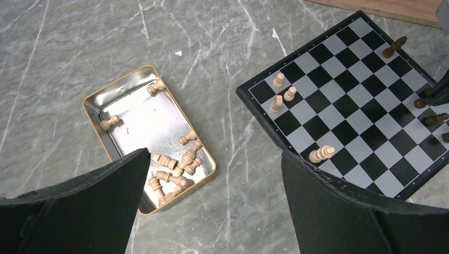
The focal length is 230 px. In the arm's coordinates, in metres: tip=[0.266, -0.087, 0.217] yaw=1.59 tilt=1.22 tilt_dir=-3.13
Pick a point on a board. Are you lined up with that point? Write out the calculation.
Board: pixel (351, 112)
Where the gripper would land if it went straight down: (216, 184)
Gap right in the image ≈ 0.210 m
Gap up in the image ≈ 0.111 m
Image right, in the arm's axes = (cos(yaw), sin(yaw)) = (cos(1.59), sin(1.59)) = (-0.019, 1.000)
Image up, in the arm's axes = (-sin(yaw), cos(yaw)) = (-1.000, -0.019)
Move = gap right × image right + gap up × image up = 0.210 × (-0.019, 1.000) + 0.111 × (-1.000, -0.019) = (-0.115, 0.208) m
Goal = tip + move = (0.266, -0.087) + (-0.115, 0.208) = (0.151, 0.121) m
Distance to move = √((-0.115)² + 0.208²) = 0.238 m
Lined up (within 0.02 m)? 0.238 ≥ 0.02, so no
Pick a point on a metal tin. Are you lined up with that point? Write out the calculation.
Metal tin: pixel (153, 124)
Where the gripper would land if it went straight down: (216, 184)
Gap right in the image ≈ -0.102 m
Gap up in the image ≈ 0.092 m
Image right, in the arm's axes = (cos(yaw), sin(yaw)) = (cos(1.59), sin(1.59)) = (-0.019, 1.000)
Image up, in the arm's axes = (-sin(yaw), cos(yaw)) = (-1.000, -0.019)
Move = gap right × image right + gap up × image up = -0.102 × (-0.019, 1.000) + 0.092 × (-1.000, -0.019) = (-0.090, -0.104) m
Goal = tip + move = (0.266, -0.087) + (-0.090, -0.104) = (0.176, -0.191) m
Distance to move = √((-0.090)² + (-0.104)²) = 0.138 m
Lined up (within 0.02 m)? 0.138 ≥ 0.02, so no
